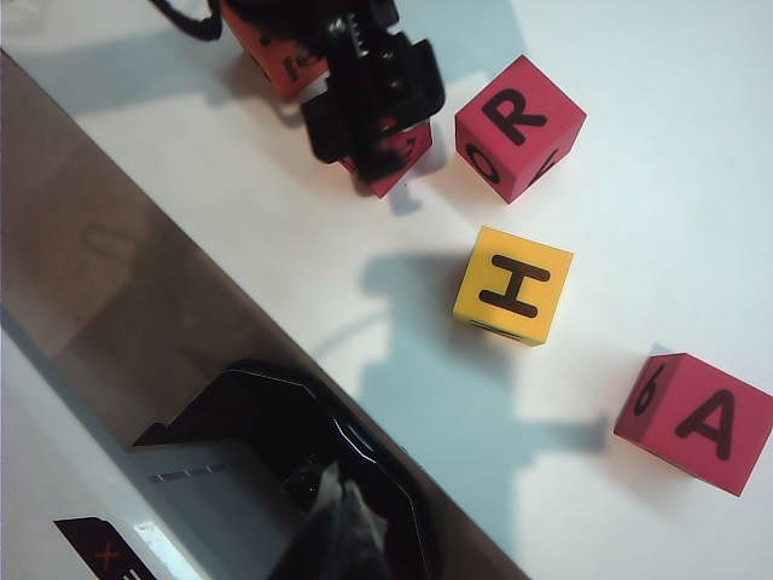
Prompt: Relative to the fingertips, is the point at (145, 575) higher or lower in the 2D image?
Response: lower

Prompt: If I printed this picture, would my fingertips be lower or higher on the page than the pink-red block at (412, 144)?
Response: lower

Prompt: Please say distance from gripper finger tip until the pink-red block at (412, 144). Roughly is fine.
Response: 10 inches

